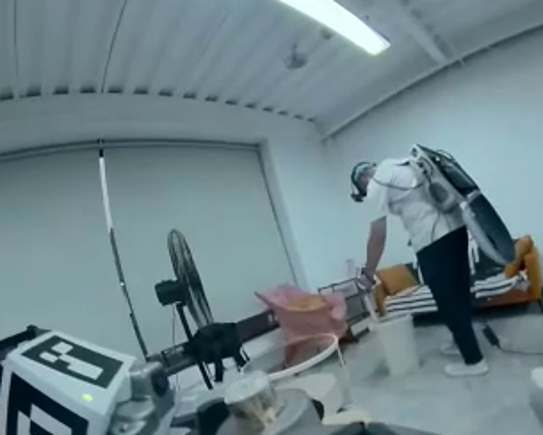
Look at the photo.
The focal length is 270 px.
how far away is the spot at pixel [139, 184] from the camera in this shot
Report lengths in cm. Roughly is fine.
Close to 263cm.

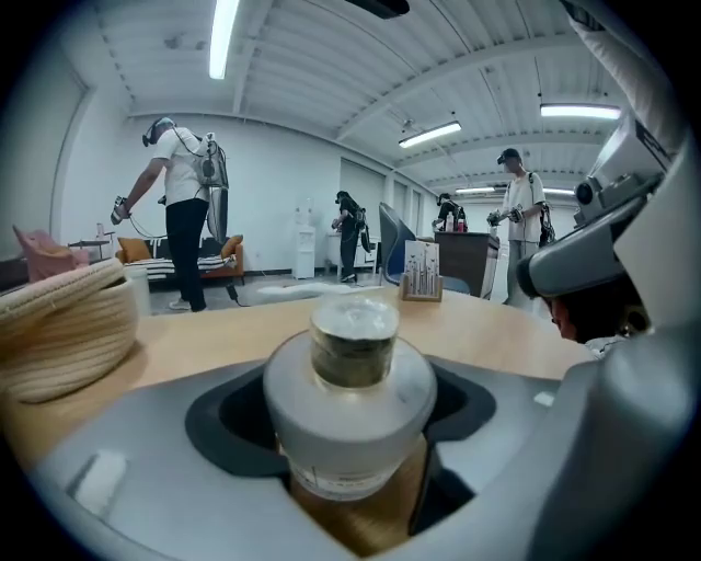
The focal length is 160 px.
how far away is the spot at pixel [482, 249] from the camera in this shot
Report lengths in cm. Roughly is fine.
Close to 105cm.

